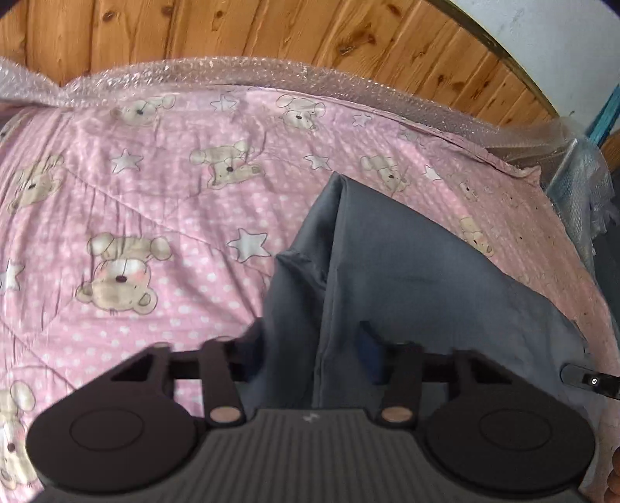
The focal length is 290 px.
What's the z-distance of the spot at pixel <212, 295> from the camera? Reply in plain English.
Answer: The spot at pixel <212, 295> sits about 15.8 centimetres away.
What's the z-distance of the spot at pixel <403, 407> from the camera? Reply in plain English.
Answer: The spot at pixel <403, 407> sits about 6.2 centimetres away.
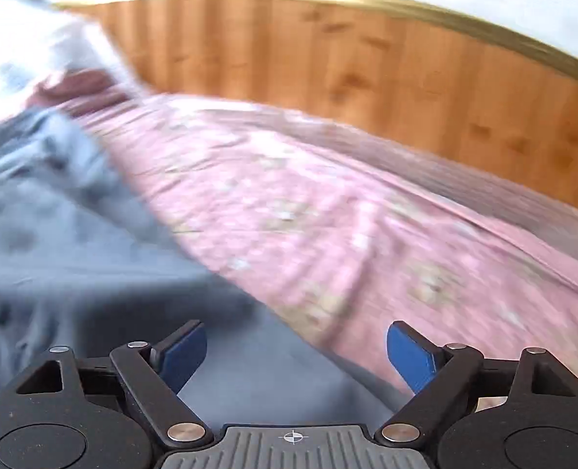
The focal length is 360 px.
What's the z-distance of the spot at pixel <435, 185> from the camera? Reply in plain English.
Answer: The spot at pixel <435, 185> sits about 31.5 centimetres away.
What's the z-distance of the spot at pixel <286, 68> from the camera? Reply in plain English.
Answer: The spot at pixel <286, 68> sits about 37.8 centimetres away.
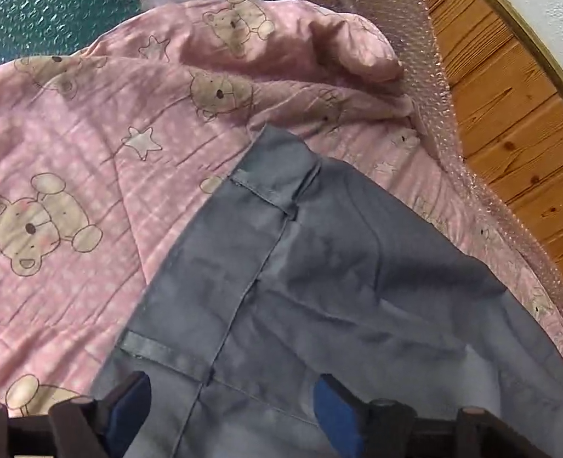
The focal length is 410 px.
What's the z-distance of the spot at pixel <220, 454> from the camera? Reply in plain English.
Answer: The spot at pixel <220, 454> sits about 18.0 centimetres away.
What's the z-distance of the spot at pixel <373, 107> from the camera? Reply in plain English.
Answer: The spot at pixel <373, 107> sits about 44.2 centimetres away.
